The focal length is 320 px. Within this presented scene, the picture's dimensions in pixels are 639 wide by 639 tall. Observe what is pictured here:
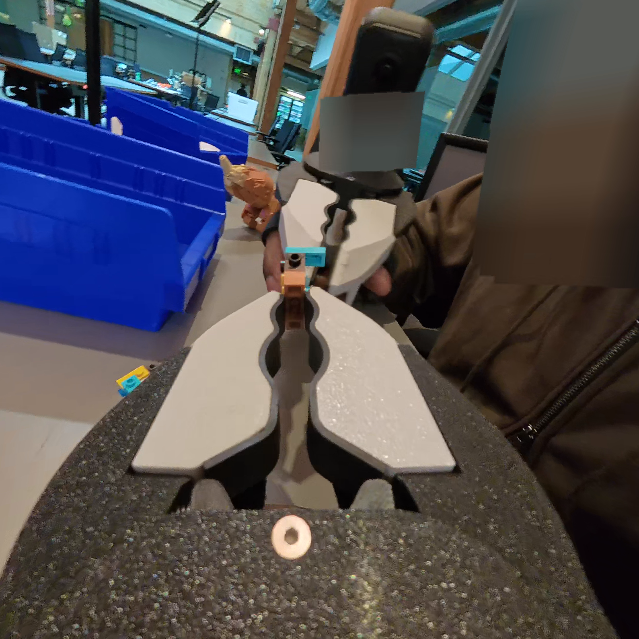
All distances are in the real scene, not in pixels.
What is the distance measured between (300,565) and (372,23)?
0.792 ft

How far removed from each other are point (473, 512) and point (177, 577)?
0.049m

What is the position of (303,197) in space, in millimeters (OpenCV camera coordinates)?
(-11, -72, 190)

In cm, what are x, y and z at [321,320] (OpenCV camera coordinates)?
(0.0, 0.0, 10.6)

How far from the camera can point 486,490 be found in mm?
63

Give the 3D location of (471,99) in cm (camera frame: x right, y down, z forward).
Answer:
(118.6, -176.2, 267.7)

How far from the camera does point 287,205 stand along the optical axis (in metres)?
0.178

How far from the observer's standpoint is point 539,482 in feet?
0.884

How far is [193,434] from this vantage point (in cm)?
6.8

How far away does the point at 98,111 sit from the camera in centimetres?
117.2

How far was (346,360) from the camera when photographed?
0.091 m

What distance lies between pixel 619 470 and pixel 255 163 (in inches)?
69.89

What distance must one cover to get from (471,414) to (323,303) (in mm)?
58

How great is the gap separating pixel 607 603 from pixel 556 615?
0.910ft

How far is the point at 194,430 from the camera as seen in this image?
0.226ft

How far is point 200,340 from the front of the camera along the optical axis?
9.5 cm

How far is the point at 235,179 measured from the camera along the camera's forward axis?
1.395 feet

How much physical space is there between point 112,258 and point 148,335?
2.57 inches
